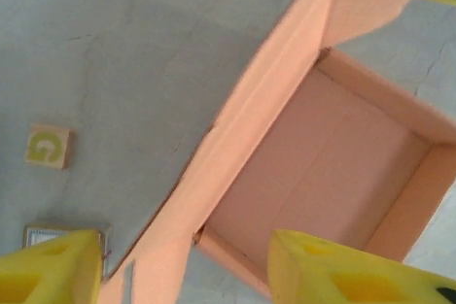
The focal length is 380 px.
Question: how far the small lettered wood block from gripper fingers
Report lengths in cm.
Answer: Close to 20.7 centimeters.

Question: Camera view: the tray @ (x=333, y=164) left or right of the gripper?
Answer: right

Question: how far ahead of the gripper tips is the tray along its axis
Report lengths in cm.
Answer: Around 15.9 centimeters to go.

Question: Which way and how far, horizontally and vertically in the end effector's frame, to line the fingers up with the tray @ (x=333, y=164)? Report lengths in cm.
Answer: It's 10.8 centimeters to the right and 8.4 centimeters down in the gripper's frame.

